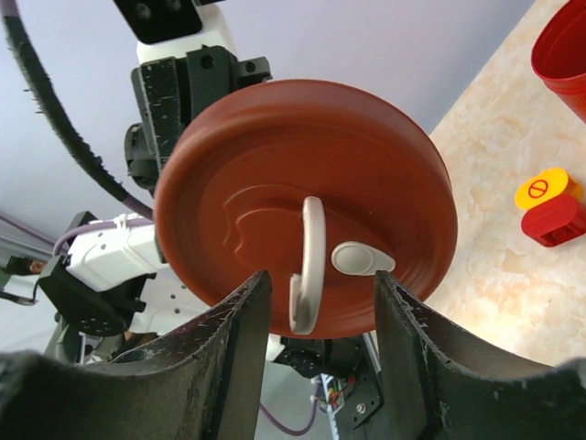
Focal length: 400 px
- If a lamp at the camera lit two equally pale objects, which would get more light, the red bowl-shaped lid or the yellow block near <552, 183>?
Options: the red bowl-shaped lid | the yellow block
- the red bowl-shaped lid
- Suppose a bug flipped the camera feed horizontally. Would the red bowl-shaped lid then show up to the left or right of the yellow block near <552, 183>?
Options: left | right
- right
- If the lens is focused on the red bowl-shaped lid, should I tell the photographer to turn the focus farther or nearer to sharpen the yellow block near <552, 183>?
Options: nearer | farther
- farther
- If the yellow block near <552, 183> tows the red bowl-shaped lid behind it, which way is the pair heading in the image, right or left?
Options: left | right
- right
